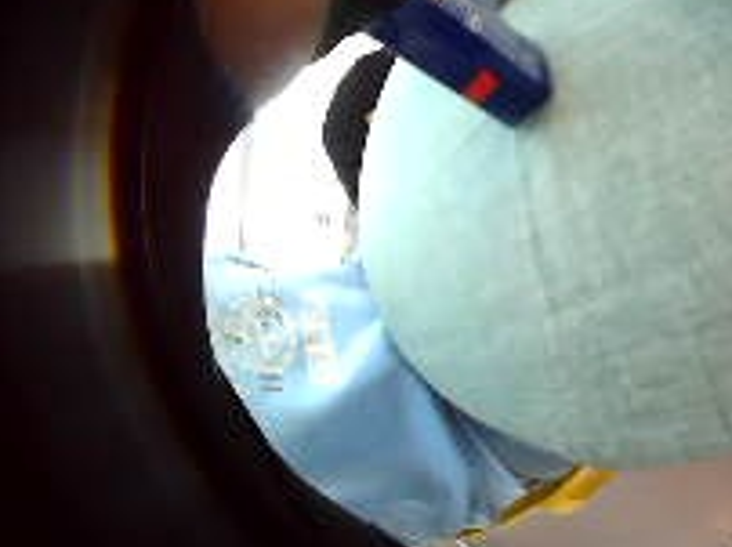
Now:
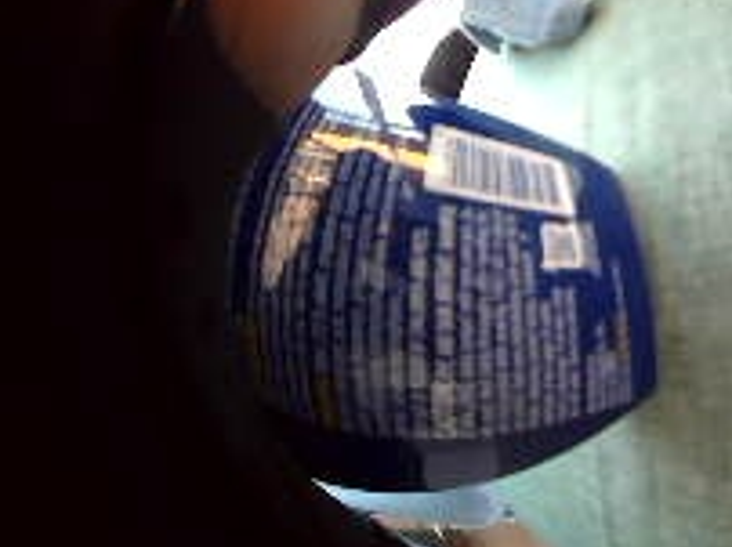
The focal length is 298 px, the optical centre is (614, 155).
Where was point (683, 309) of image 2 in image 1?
[563, 53]
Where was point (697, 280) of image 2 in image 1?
[569, 40]
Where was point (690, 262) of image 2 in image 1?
[565, 37]
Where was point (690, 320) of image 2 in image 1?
[567, 55]
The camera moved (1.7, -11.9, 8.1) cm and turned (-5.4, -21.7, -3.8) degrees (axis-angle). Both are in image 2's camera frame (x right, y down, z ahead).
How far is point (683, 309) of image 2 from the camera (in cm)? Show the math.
Same point in image 1: (563, 53)
Lens distortion: too large to triangulate
Depth by eye ≈ 7.7 cm
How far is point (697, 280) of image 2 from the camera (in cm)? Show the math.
Same point in image 1: (569, 40)
Lens distortion: too large to triangulate
Depth by eye ≈ 7.7 cm
